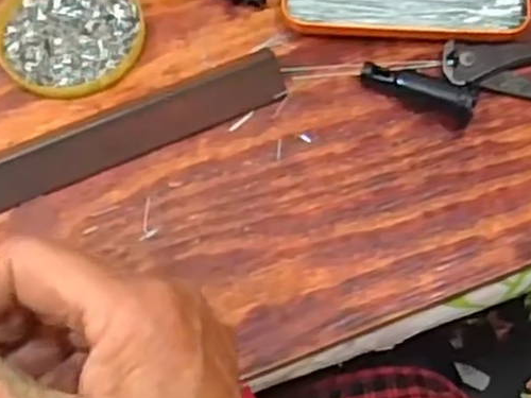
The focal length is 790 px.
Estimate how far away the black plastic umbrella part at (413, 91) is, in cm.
44.5
